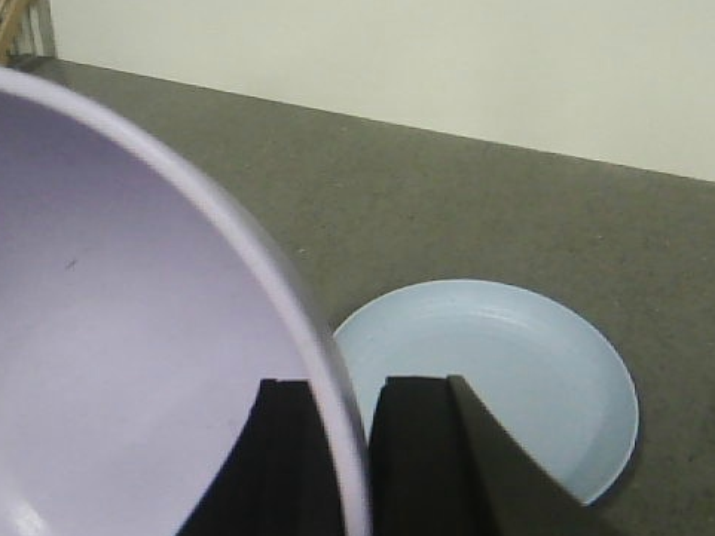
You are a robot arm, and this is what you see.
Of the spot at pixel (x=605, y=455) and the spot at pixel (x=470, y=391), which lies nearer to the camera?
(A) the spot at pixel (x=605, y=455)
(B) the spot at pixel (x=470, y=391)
(B)
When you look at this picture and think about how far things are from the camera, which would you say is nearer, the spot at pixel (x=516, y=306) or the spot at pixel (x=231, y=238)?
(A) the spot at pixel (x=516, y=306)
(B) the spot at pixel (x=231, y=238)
(B)
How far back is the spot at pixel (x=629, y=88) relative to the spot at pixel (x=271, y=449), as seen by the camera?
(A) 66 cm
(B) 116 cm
(A)
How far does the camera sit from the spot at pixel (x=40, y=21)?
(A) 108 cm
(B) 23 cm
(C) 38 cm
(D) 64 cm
(A)
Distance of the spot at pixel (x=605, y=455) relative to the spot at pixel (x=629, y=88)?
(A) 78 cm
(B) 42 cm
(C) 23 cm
(B)
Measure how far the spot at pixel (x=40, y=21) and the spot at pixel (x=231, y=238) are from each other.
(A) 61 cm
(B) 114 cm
(B)
